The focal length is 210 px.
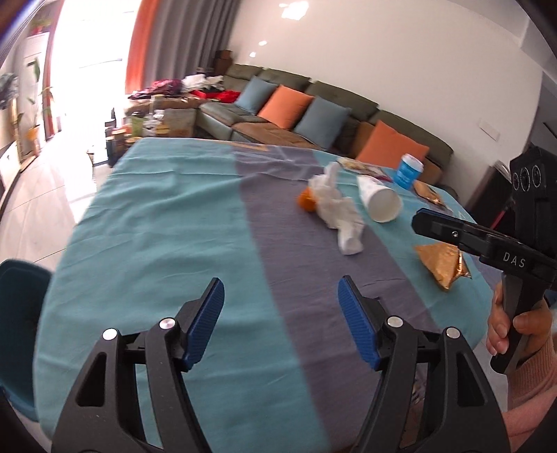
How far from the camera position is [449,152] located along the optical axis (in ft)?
3.87

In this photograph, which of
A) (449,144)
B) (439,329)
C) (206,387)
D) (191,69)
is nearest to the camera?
(206,387)

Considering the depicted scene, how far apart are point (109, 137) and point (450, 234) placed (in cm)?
129.6

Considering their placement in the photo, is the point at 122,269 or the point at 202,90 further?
the point at 202,90

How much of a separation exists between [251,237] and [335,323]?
0.363 feet

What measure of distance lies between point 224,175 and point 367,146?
1.35 meters

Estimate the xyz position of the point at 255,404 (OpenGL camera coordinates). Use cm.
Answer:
(-1.6, -11.1, -9.6)

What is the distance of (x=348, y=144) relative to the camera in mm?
1545

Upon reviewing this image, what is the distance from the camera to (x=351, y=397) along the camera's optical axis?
0.11 m

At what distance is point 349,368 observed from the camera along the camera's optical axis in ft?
0.42

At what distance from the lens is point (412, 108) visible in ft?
4.33

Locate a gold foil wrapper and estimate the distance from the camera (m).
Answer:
(442,266), 0.213 m

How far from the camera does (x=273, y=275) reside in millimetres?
179

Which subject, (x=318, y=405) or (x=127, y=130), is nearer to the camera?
(x=318, y=405)

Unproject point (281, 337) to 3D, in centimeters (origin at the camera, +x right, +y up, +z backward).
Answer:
(0.0, -8.1, -13.9)

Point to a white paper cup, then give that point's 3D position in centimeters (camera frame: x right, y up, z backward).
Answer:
[379,200], at (14.3, 3.4, -28.6)

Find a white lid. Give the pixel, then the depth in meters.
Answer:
(413, 160), 0.430 meters

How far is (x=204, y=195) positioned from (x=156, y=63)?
141.41 inches

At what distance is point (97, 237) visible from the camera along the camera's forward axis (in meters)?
0.15

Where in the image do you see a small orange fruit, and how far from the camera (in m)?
(307, 200), 0.254 m

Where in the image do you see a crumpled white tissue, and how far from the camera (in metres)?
(339, 209), 0.247 metres

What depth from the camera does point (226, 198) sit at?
241mm
